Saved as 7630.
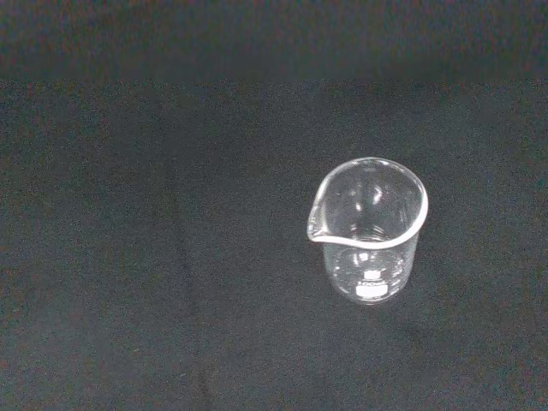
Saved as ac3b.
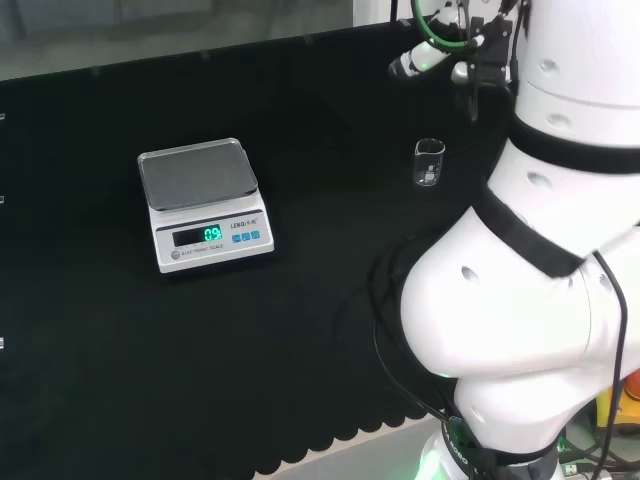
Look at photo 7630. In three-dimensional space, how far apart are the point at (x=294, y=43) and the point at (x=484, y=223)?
Approx. 223 mm

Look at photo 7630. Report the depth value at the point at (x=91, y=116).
Approx. 432 mm

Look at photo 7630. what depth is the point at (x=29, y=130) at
Approx. 432 mm

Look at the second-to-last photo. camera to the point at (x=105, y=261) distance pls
Approx. 354 mm

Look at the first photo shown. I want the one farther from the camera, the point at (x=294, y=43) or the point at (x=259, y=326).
The point at (x=294, y=43)

